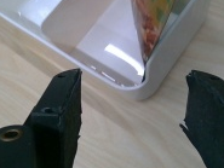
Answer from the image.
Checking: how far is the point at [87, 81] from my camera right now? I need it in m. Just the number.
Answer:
0.284
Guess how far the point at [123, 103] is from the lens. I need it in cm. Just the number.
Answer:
26.5
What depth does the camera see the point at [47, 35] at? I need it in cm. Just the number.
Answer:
25.6
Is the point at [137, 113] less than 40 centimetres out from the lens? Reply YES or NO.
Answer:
YES
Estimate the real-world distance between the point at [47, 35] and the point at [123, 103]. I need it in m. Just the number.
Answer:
0.100
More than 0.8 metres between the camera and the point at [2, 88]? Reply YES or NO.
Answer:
NO
